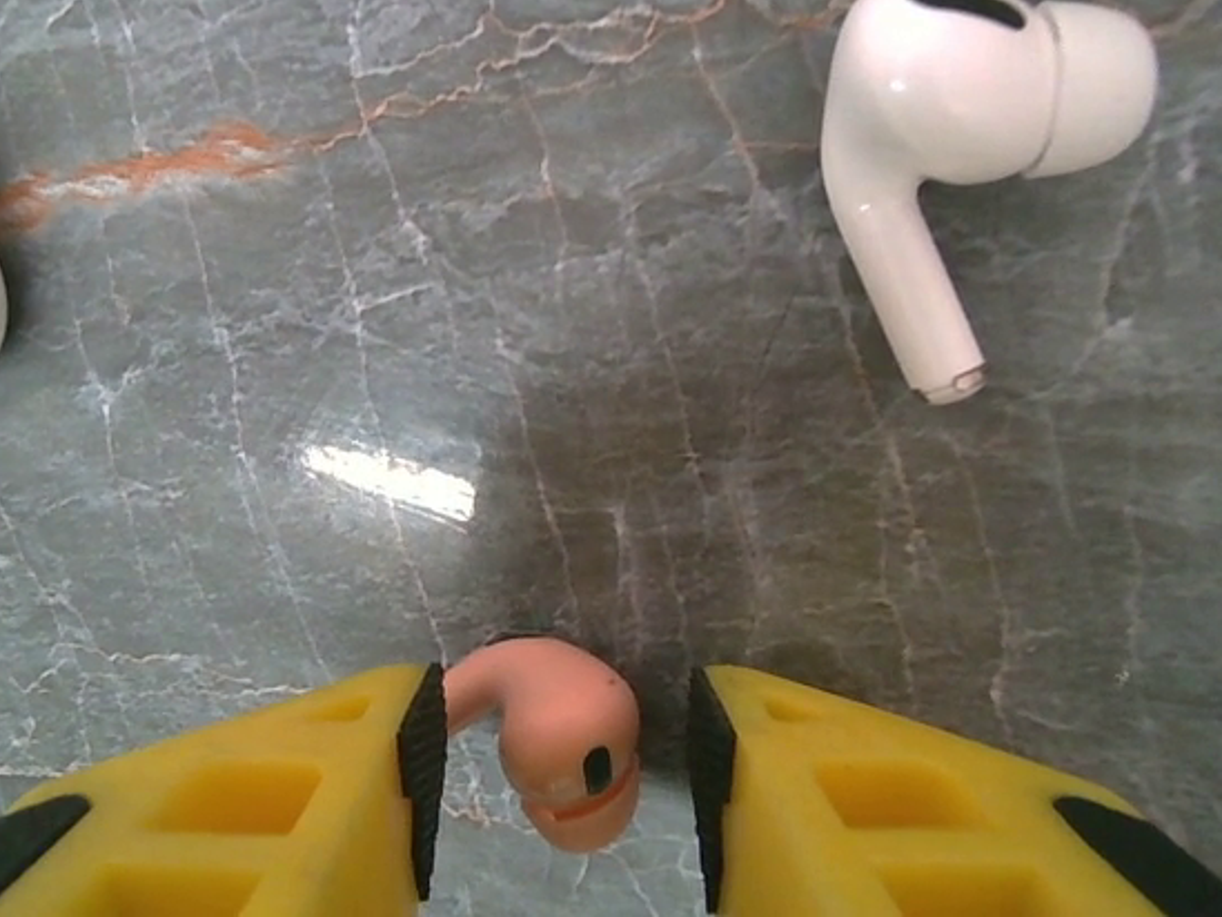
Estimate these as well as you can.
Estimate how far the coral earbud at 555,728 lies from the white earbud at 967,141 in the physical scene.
2.5 inches
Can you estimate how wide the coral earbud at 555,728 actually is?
0.6 inches
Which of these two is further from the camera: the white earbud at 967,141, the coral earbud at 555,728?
the coral earbud
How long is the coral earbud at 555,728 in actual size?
0.9 inches
